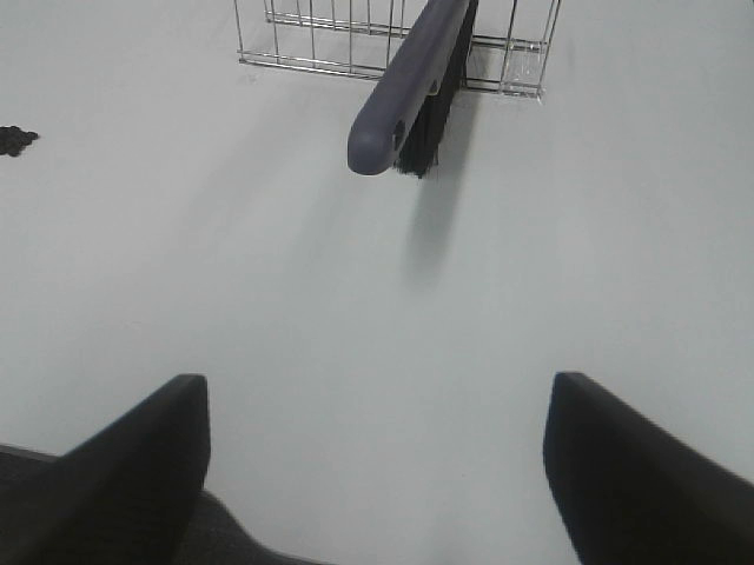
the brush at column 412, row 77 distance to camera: 36 cm
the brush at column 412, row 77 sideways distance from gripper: right: 3 cm
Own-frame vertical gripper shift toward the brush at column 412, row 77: up
